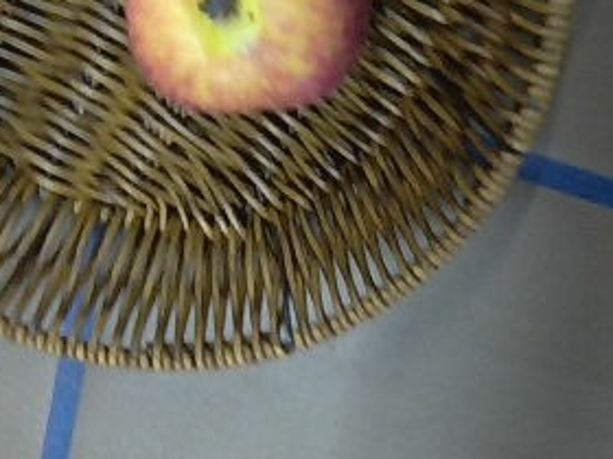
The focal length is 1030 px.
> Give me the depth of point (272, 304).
Roughly 33.6cm.
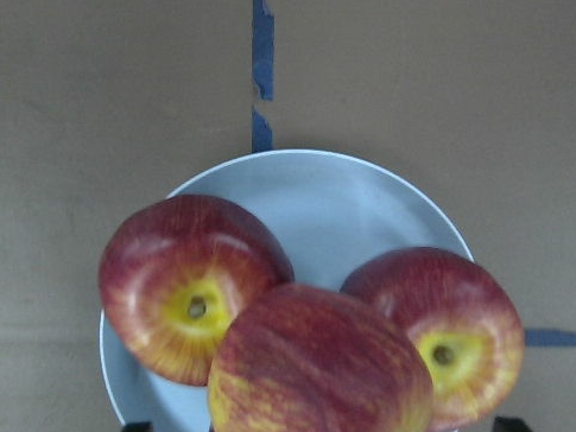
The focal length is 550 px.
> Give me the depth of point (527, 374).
Roughly 28.8cm.
